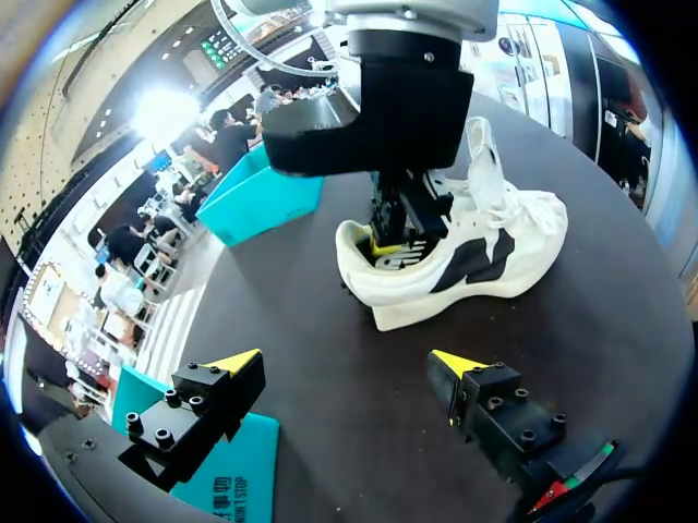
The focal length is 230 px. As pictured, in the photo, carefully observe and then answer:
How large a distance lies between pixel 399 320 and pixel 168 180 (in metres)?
6.333

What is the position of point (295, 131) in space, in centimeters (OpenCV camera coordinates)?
(-2.5, -6.5, 9.4)

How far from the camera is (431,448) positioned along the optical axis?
155 millimetres

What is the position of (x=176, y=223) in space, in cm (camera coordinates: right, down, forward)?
(-348.9, -88.2, 371.4)

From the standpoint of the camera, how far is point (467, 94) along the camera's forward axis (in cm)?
8.2

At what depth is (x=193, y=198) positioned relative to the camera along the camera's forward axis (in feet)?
12.883

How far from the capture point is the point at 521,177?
296 millimetres

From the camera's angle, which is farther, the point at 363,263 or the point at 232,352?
the point at 232,352

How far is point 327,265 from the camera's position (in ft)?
1.204

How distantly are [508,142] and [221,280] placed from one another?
2.454 feet

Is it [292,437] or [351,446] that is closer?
[351,446]

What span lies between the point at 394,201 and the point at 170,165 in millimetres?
6711

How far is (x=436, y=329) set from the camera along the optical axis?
0.229 meters

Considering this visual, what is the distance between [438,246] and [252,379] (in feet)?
0.543

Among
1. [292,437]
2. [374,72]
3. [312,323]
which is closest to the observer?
[374,72]

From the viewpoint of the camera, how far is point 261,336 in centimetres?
33.5

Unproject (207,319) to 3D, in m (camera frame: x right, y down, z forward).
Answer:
(-0.306, 0.116, 0.432)

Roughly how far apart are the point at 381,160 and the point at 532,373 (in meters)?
0.229

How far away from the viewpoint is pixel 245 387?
0.256 feet

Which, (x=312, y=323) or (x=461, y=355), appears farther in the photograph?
(x=312, y=323)

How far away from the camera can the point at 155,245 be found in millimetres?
3340

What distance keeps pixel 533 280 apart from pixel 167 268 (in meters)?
4.636

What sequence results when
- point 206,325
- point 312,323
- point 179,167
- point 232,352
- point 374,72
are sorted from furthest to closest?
point 179,167, point 206,325, point 232,352, point 312,323, point 374,72
